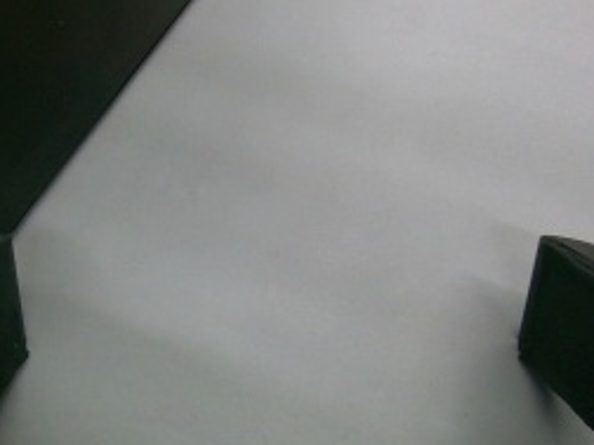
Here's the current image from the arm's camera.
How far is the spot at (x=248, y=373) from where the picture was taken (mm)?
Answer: 87 mm
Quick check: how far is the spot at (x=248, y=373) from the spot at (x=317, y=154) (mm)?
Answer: 47 mm
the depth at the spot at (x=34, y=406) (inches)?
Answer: 3.2 in
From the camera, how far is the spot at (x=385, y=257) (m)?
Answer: 0.100 m
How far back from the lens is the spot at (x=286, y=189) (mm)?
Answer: 104 mm
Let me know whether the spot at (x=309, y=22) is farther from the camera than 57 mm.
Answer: yes
